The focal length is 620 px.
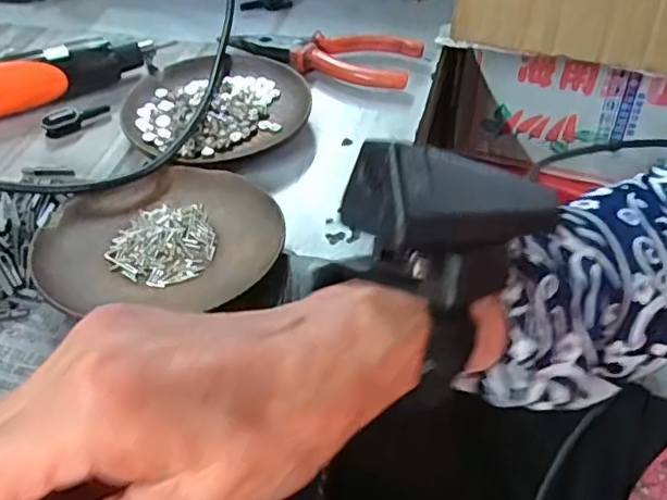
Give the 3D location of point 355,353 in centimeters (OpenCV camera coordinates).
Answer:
(0.6, 3.0, 18.1)

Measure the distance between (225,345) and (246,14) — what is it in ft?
1.30

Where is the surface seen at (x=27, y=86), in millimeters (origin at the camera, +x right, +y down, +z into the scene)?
(-193, -104, 392)

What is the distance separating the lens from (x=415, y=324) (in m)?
0.19

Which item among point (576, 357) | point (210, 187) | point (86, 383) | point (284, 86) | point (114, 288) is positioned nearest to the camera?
point (86, 383)

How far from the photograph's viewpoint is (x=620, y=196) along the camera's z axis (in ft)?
0.86

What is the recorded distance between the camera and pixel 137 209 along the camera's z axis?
0.33 metres

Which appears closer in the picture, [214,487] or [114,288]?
[214,487]

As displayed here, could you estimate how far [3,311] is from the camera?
0.29 meters

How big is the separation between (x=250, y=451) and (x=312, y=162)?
9.45 inches

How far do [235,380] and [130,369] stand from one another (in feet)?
0.09

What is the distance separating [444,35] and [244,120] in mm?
173

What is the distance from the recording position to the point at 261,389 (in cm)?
16.3

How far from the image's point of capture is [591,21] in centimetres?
41.0

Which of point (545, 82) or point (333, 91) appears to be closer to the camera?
point (333, 91)

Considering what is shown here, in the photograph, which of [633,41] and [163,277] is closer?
[163,277]

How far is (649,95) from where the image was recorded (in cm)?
46.7

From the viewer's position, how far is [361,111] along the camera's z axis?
0.40 metres

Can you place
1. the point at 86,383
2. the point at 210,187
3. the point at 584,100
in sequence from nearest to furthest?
the point at 86,383
the point at 210,187
the point at 584,100

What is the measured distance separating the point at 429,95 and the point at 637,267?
224mm

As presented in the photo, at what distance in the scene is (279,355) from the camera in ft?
0.56

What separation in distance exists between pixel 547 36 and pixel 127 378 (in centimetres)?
37.3

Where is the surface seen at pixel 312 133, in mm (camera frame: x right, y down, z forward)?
(-13, -74, 392)
